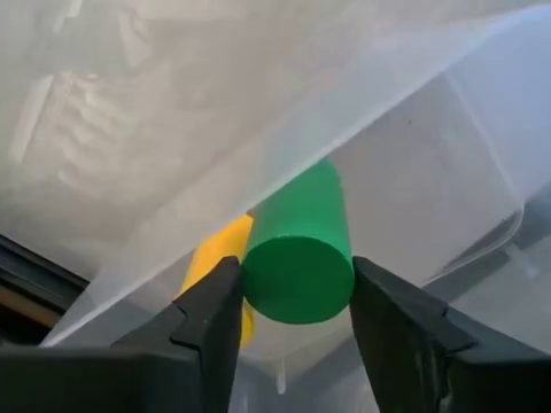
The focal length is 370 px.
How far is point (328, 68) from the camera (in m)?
0.15
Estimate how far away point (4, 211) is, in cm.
19.2
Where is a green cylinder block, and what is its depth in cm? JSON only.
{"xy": [297, 258], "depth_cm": 9.0}
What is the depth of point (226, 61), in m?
0.15
